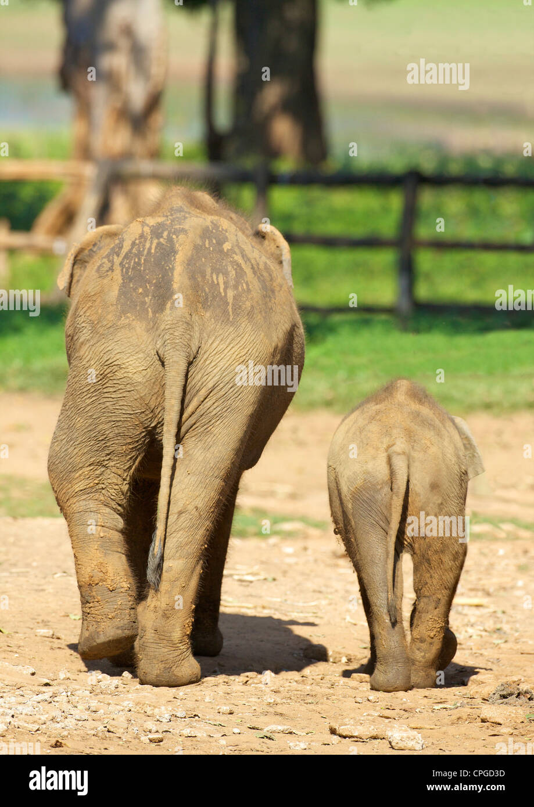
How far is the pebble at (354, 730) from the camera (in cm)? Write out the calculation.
Opposite edges: (329, 728), (386, 734)
True span ≈ 21.6 cm
Apparent span = √((386 - 329)² + (734 - 728)²) = 57 px
Focal length ≈ 2350 px
Distance from the camera = focal length · true span / apparent span = 2350 · 21.6 / 57 = 890.5 cm
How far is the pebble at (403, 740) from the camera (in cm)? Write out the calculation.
Opposite edges: (386, 739), (423, 739)
True span ≈ 13.6 cm
Apparent span = 423 - 386 = 37 px
Distance from the camera = focal length · true span / apparent span = 2350 · 13.6 / 37 = 863.8 cm
